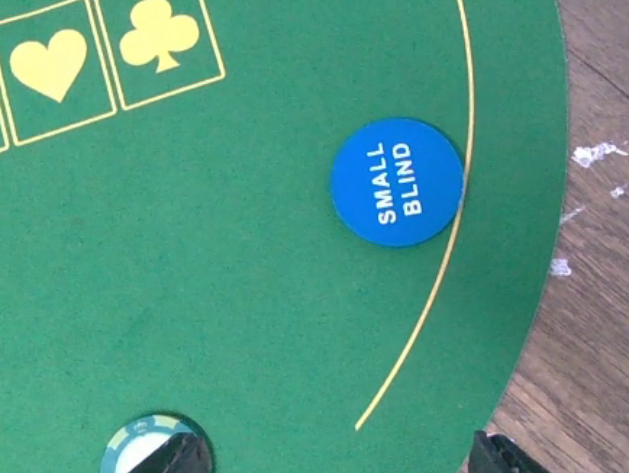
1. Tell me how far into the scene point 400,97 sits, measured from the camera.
22.0 centimetres
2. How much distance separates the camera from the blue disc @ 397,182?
20.9 centimetres
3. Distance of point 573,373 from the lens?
19.4 centimetres
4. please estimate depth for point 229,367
20.4 centimetres
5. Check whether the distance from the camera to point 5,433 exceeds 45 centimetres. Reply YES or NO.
NO
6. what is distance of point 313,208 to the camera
21.4 centimetres
